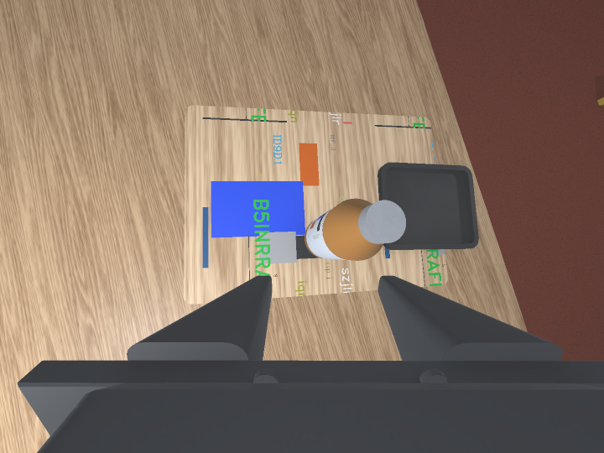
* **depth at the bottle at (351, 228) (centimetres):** 19
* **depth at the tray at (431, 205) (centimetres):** 36
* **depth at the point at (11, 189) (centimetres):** 28
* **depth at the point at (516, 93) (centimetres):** 126
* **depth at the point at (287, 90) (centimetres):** 35
